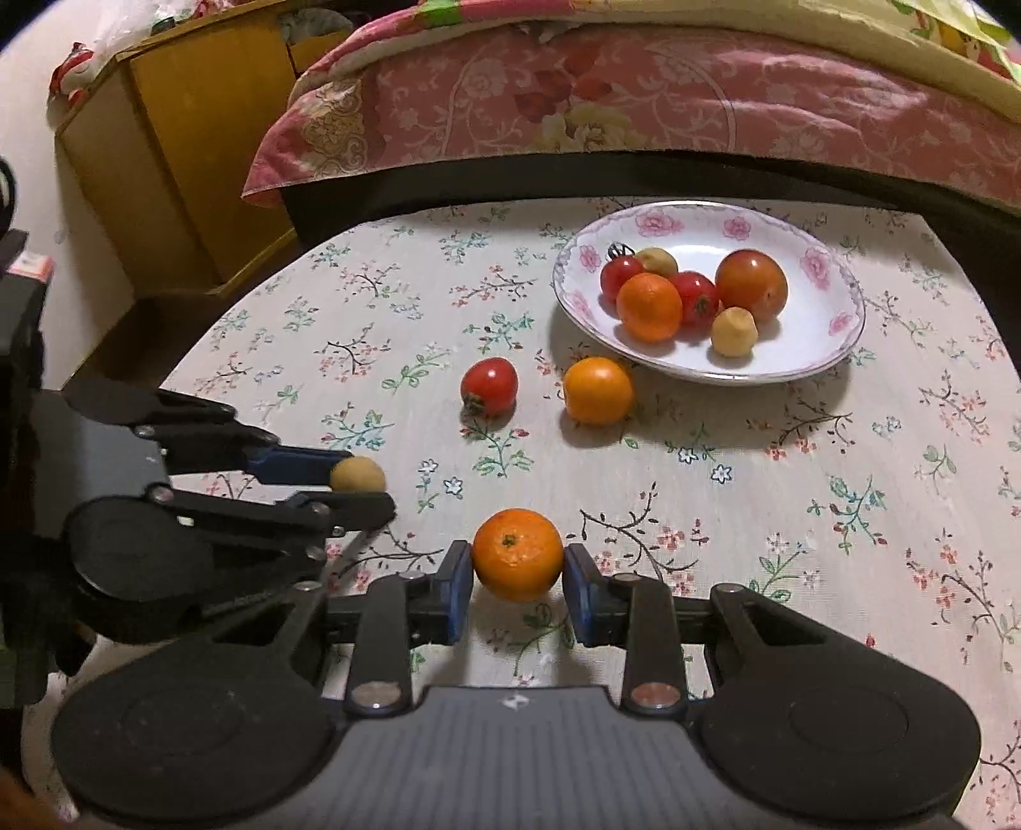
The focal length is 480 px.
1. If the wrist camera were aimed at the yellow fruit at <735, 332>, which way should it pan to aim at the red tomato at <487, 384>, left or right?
Left.
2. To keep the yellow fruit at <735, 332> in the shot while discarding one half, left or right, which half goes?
Left.
